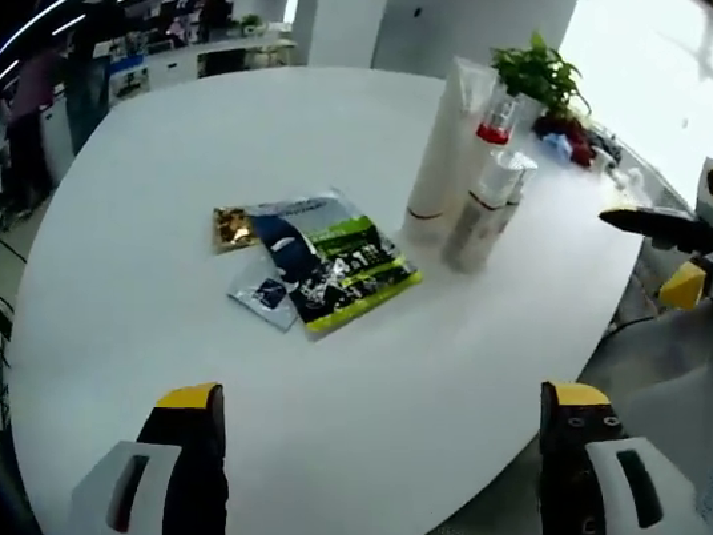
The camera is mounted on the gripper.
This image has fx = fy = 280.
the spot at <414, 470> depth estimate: 148 millimetres
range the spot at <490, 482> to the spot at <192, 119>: 701 millimetres
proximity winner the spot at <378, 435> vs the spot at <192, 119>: The spot at <378, 435>
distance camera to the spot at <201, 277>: 223 millimetres
